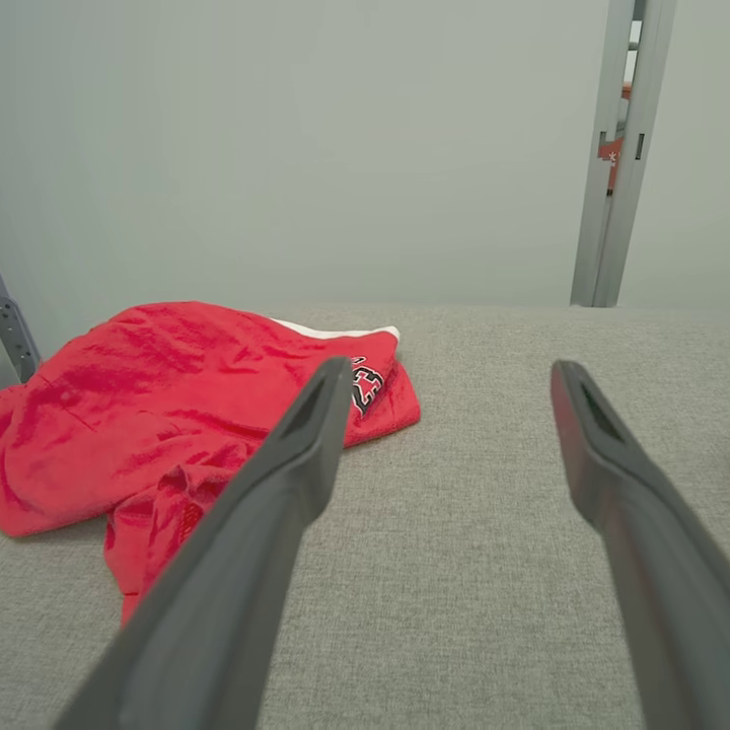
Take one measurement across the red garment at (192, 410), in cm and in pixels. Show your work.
Physical size ≈ 23.6 cm
Edges: (10, 535), (309, 330)
Size in pixels = √((309 - 10)² + (535 - 330)²) = 363 px
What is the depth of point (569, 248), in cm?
76.8
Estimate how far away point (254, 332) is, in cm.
40.3
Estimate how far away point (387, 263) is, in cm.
79.2
